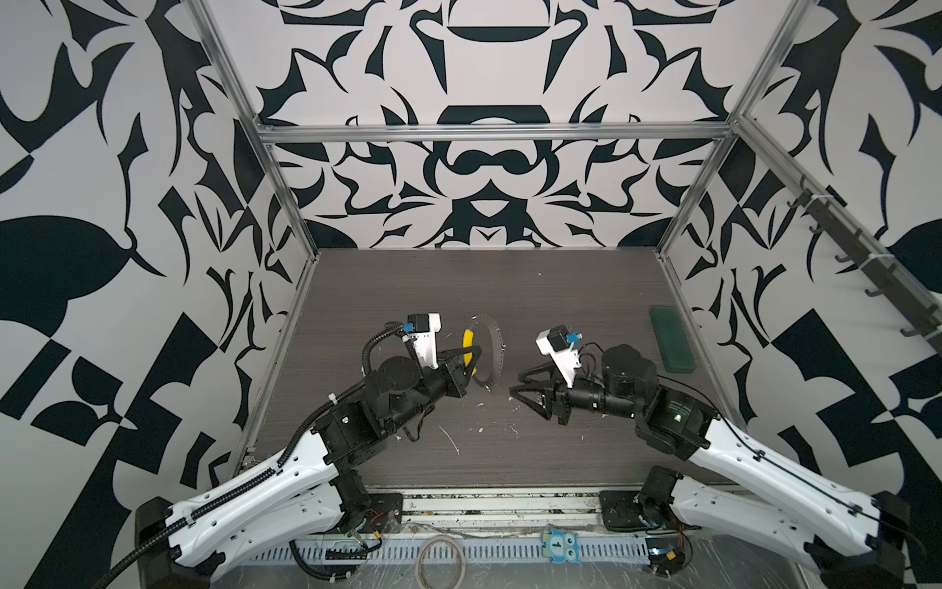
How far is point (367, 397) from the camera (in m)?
0.518
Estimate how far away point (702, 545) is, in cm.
72.0
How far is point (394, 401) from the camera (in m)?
0.500
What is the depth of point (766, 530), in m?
0.524
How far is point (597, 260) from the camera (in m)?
1.252
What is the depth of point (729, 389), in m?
0.975
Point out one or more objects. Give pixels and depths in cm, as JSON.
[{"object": "white tape roll", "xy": [439, 537], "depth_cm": 72.4}, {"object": "green rectangular plastic case", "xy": [669, 327], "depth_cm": 103.4}]
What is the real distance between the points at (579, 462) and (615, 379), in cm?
40.3
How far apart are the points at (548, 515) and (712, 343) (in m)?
0.661
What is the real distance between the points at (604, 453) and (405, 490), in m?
0.443
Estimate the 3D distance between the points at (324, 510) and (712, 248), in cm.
111.8
